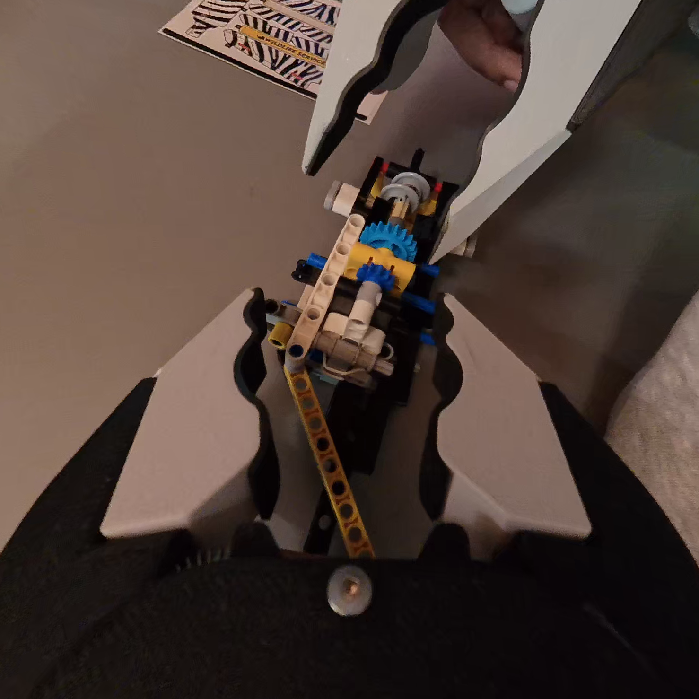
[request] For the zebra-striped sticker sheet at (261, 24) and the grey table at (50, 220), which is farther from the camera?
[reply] the zebra-striped sticker sheet
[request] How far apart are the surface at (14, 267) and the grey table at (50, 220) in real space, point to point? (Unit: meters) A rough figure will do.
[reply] roughly 0.03 meters
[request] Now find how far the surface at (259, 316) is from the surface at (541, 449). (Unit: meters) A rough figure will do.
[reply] roughly 0.09 meters
